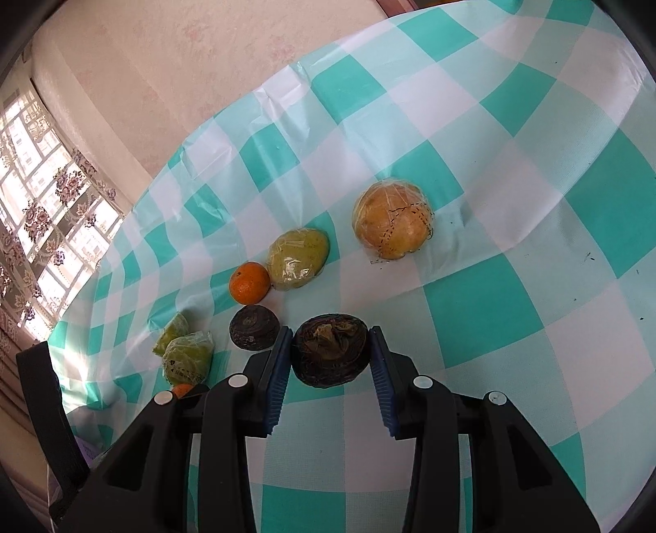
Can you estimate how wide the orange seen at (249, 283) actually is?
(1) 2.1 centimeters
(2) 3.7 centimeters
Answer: 2
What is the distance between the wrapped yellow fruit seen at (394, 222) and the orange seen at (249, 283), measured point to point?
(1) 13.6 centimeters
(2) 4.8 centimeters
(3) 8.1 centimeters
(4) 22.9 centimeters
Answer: 1
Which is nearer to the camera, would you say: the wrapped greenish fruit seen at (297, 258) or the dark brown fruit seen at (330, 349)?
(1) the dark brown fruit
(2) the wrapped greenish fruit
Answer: 1
